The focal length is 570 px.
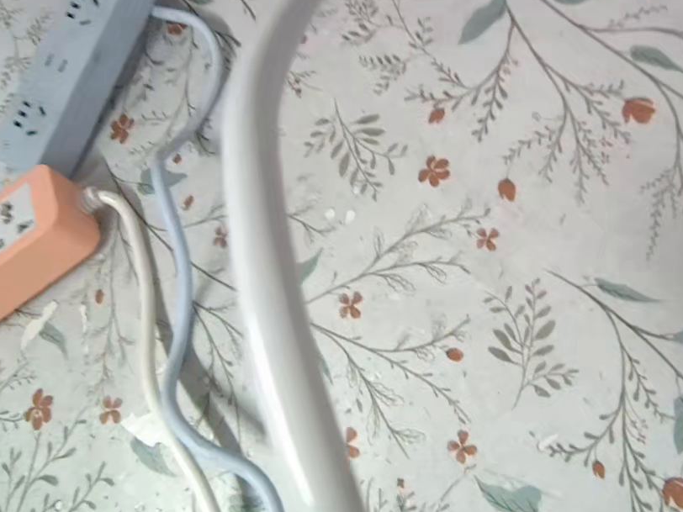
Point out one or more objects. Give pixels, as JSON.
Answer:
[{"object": "white cord", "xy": [272, 273]}]

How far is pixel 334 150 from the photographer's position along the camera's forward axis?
1.054ft

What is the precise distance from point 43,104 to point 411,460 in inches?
11.48

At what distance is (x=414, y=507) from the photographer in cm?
25.4

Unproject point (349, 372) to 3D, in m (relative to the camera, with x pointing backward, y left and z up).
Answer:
(-0.281, -0.005, -0.053)

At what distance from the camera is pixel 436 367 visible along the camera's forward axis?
26.8cm

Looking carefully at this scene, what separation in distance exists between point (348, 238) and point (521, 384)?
0.112m

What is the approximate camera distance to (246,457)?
286mm

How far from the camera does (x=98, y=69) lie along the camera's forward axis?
0.360m

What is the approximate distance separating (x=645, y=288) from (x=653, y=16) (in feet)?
0.458

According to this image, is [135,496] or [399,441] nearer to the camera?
[399,441]

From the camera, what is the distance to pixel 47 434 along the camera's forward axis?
326 millimetres

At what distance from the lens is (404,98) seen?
0.317m

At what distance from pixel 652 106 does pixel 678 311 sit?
0.322 feet

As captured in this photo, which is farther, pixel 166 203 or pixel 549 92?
pixel 166 203

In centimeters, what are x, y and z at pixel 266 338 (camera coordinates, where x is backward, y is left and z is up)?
(-7.5, 0.9, -1.0)

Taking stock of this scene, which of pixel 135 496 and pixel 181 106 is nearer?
pixel 135 496

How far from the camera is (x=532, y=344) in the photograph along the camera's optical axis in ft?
0.843
